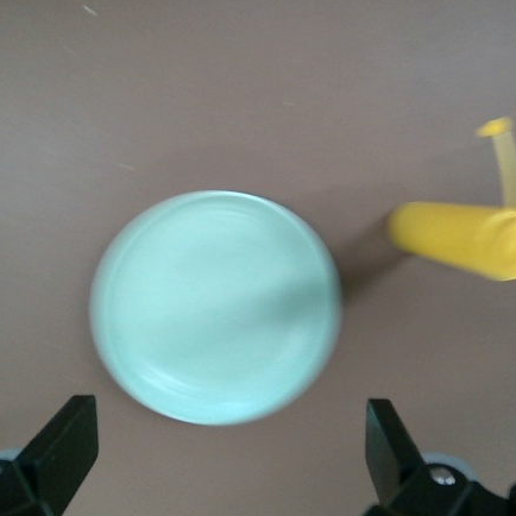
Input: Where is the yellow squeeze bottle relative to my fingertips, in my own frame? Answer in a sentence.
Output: From the current fingertip position, the yellow squeeze bottle is reached by moving 16.0 centimetres right, 4.3 centimetres up and 12.7 centimetres forward.
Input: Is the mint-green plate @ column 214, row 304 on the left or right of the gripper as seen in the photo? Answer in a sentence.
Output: To grasp the mint-green plate @ column 214, row 304, the jaws have to slide left.
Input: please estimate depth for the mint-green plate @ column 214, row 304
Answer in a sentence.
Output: The mint-green plate @ column 214, row 304 sits 40.1 centimetres from the camera.
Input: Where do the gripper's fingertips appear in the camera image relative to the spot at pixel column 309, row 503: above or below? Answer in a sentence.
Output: In the camera image, the gripper's fingertips are above the spot at pixel column 309, row 503.
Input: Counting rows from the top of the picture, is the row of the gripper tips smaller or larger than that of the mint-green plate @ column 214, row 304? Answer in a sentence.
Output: The row number is larger for the gripper tips.
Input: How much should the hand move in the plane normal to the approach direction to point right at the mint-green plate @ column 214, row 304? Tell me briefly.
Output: It's 3.2 centimetres left and 2.3 centimetres down.
